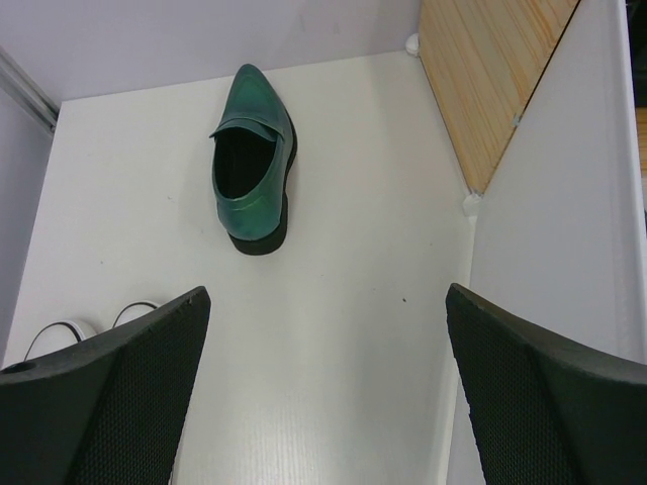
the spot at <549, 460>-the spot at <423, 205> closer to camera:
spot at <549, 460>
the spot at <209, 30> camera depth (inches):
22.7
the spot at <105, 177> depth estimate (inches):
22.8
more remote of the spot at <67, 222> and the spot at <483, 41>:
spot at <67, 222>
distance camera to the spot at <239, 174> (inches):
21.0
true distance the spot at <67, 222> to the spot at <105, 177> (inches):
3.3
